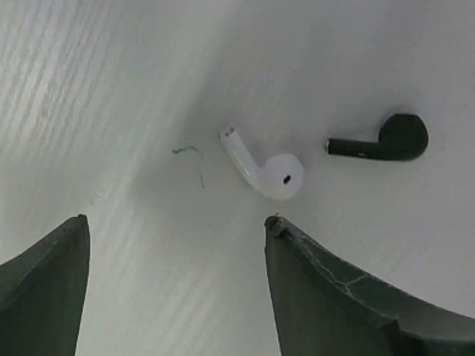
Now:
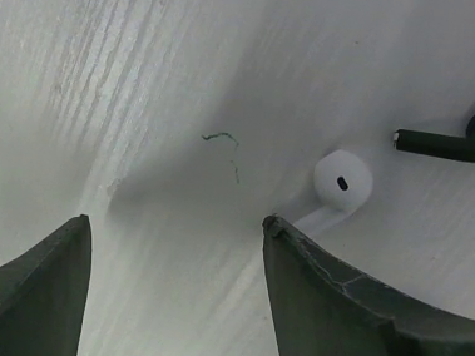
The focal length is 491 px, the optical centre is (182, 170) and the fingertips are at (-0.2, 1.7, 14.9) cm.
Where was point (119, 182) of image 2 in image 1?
[101, 193]
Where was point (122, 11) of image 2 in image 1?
[102, 47]
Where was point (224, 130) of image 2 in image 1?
[191, 145]
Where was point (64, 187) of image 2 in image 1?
[50, 200]
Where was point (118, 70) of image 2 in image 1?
[99, 97]
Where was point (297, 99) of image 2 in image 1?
[249, 116]
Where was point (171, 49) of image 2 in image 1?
[144, 79]
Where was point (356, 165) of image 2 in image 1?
[294, 164]
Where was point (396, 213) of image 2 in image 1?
[328, 203]
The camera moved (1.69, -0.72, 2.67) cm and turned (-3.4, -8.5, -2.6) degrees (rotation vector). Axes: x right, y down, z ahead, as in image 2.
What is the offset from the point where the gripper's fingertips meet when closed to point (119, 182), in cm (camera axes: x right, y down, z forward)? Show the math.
In image 1: (101, 193)
Lens distortion: small
Corrected for the turn = (101, 193) rotated by (3.4, 8.5, 2.6) degrees = (174, 162)
Parallax in x = 174 − 119 = 55 px
Pixels from centre = 174 − 182 = -8 px
Depth = (focal length × move right − pixels from centre × move ahead) / parallax = (491 × 1.69 − (-8) × 2.67) / 55 = (829.79 − (-21.36)) / 55 = 851.15 / 55 = 15.5 cm
Right of the camera = (x − centre x) × depth / focal length = (119 − 182) × 15.5 / 491 = -2.0 cm
Down from the camera = (y − centre y) × depth / focal length = (182 − 170) × 15.5 / 491 = 0.4 cm
From the fingertips = (right, down, depth) − fingertips = (-2.0, 0.4, 15.5) − (-0.2, 1.7, 14.9) = (-1.8, -1.3, 0.6) cm
Would the fingertips close on that exact spot? maybe
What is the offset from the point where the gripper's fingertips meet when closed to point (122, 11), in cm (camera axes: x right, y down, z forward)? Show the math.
In image 1: (102, 47)
Lens distortion: small
Corrected for the turn = (102, 47) rotated by (3.4, 8.5, 2.6) degrees = (181, 15)
Parallax in x = 181 − 122 = 59 px
Pixels from centre = 181 − 182 = -1 px
Depth = (focal length × move right − pixels from centre × move ahead) / parallax = (491 × 1.69 − (-1) × 2.67) / 59 = (829.79 − (-2.67)) / 59 = 832.46 / 59 = 14.1 cm
Right of the camera = (x − centre x) × depth / focal length = (122 − 182) × 14.1 / 491 = -1.7 cm
Down from the camera = (y − centre y) × depth / focal length = (11 − 170) × 14.1 / 491 = -4.6 cm
From the fingertips = (right, down, depth) − fingertips = (-1.7, -4.6, 14.1) − (-0.2, 1.7, 14.9) = (-1.5, -6.3, -0.8) cm
Would the fingertips close on that exact spot? no
